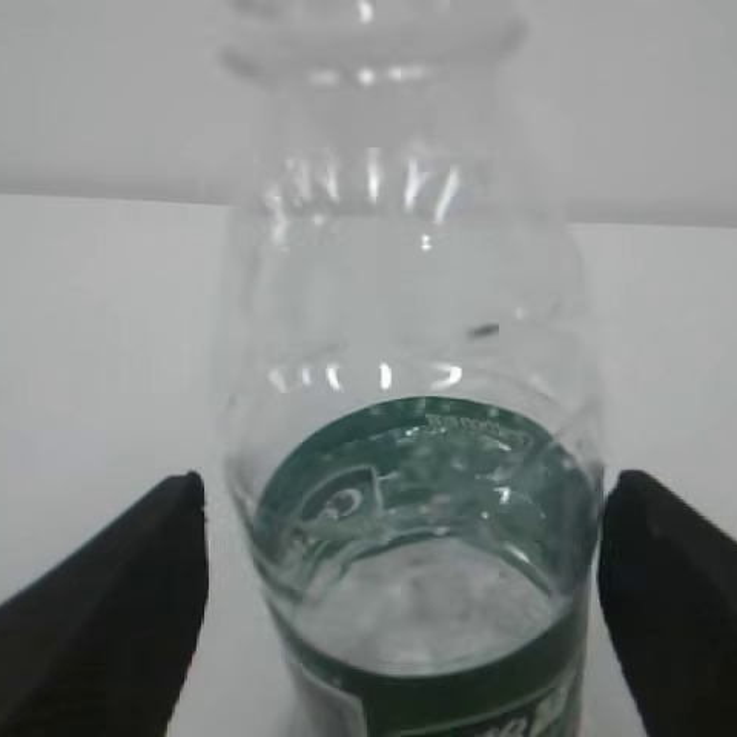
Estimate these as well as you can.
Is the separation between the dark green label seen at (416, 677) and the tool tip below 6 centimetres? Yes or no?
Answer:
Yes.
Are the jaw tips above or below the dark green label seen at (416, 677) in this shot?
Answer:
Above.
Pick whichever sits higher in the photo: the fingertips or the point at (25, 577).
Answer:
The fingertips.
